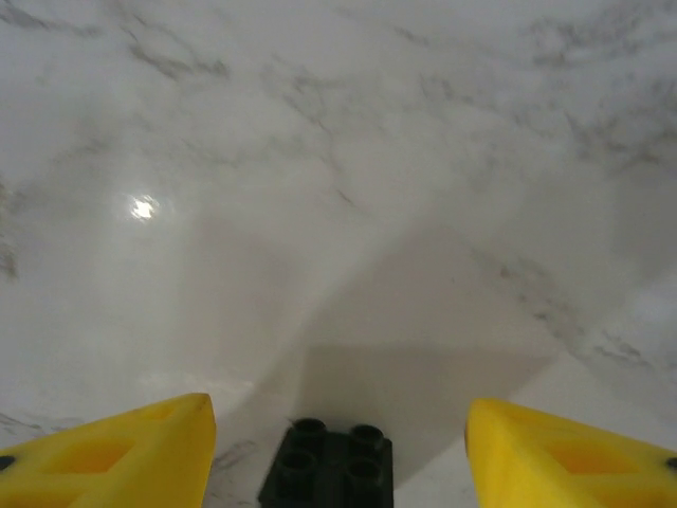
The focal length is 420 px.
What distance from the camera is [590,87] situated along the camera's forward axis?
0.344 feet

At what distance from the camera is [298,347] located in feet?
0.40

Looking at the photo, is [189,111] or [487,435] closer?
[487,435]

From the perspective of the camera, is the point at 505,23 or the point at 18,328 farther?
the point at 18,328

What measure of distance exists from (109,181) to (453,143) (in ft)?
0.33

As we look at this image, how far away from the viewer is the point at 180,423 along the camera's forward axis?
7.6 cm

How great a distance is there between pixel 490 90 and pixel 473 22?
0.058 ft

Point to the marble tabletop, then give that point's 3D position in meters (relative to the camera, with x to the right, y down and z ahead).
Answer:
(317, 159), at (-0.006, -0.027, 0.115)

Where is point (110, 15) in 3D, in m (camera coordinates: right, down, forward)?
(-0.064, -0.068, 0.116)

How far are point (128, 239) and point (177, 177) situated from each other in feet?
0.08

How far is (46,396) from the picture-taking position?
0.13 meters

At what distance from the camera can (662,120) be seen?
10.4 cm

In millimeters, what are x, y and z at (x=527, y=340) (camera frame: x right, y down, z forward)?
(52, 23, 114)

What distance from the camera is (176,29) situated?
0.377ft

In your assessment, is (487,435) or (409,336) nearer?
(487,435)

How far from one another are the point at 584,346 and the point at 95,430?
117 mm

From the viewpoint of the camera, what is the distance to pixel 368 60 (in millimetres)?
110

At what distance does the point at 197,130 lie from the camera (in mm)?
118
